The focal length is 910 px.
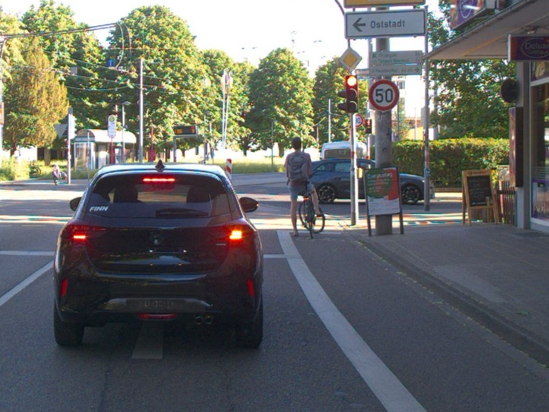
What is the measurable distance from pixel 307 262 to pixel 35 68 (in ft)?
170

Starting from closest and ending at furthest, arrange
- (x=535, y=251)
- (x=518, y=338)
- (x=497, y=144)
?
(x=518, y=338)
(x=535, y=251)
(x=497, y=144)

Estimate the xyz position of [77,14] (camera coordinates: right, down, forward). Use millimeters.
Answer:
(-16762, -15583, 76067)

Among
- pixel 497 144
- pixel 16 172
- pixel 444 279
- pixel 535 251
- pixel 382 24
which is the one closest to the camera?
pixel 444 279

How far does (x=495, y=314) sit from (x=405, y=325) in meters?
0.85

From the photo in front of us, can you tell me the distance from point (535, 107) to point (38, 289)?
10450 millimetres

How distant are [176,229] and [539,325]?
3230 mm

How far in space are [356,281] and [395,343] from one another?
3.66 metres

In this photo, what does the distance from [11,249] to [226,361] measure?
8354 millimetres

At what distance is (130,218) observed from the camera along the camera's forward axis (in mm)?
6988

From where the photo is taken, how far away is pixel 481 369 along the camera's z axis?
6902 mm

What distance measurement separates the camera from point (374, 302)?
988 cm

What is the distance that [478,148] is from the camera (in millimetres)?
37305

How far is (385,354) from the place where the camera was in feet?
24.0

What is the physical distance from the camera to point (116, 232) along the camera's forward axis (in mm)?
6860

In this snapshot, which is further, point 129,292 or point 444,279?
point 444,279

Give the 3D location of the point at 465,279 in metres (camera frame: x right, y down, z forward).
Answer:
(2.15, 0.79, 10.61)

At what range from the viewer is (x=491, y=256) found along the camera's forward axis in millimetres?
12778

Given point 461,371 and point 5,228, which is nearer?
point 461,371

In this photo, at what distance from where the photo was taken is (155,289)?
6.85 metres

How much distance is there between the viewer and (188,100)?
76.6 meters

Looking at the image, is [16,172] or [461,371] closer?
[461,371]

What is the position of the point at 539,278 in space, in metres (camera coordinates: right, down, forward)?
(2.92, 0.76, 10.46)
